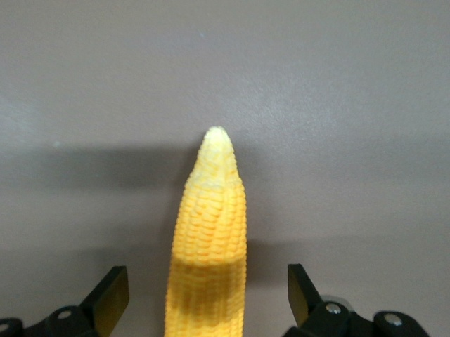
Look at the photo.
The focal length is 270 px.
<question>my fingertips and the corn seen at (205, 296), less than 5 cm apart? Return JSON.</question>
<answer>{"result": true}</answer>
